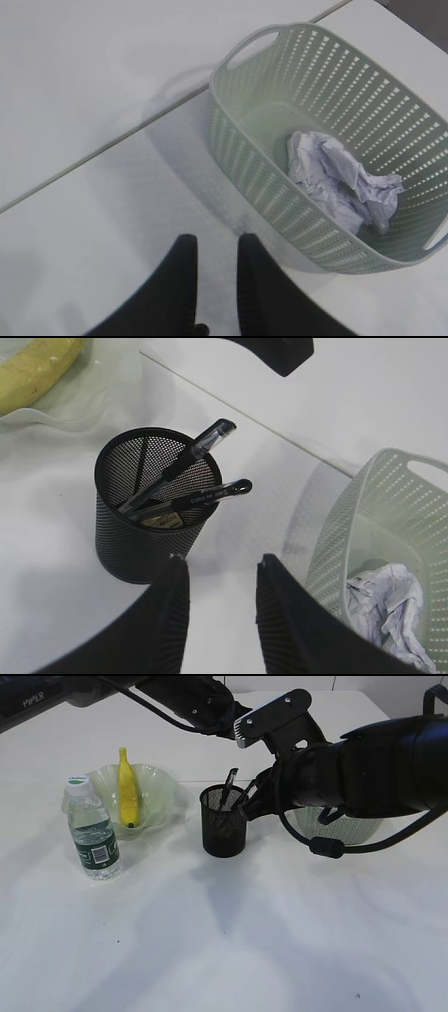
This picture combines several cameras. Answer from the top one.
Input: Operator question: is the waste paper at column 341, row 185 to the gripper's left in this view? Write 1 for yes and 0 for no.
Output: 0
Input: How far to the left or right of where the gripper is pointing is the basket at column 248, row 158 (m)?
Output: 0.025 right
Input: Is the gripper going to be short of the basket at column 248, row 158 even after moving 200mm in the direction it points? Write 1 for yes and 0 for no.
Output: 0
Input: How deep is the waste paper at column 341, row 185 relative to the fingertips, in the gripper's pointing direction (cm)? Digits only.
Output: 21.4
